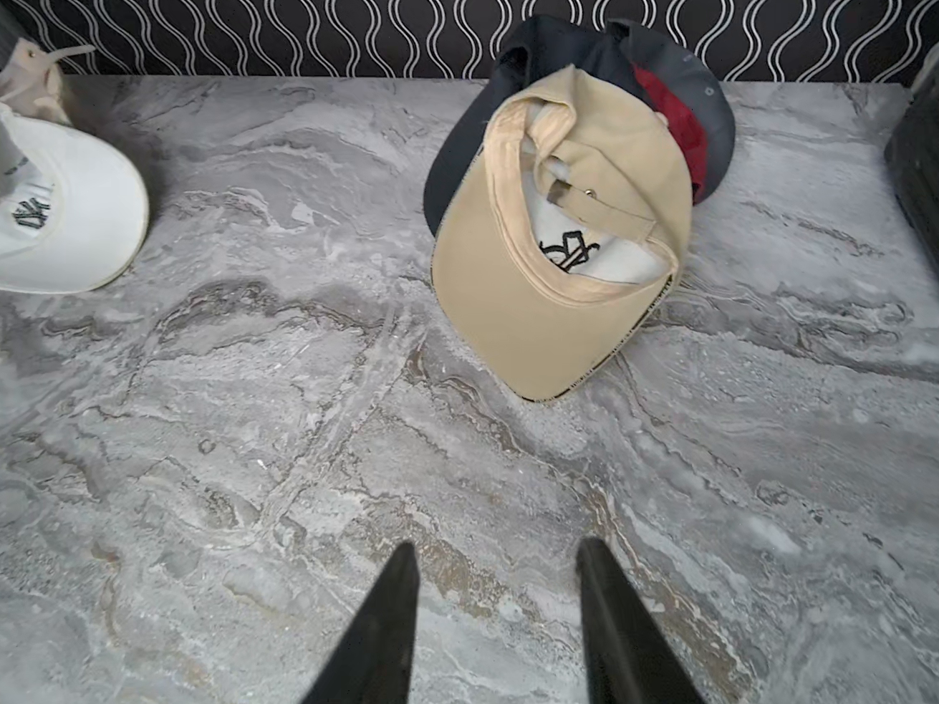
L/R offset to the small metal buckle near <556, 193> from the tips (cm)? Digits only. Count right as positive.
=> 4.0
fingertips to the small metal buckle near <556, 193>, forward component along the gripper's axis only (cm)? Digits only.
=> 32.1
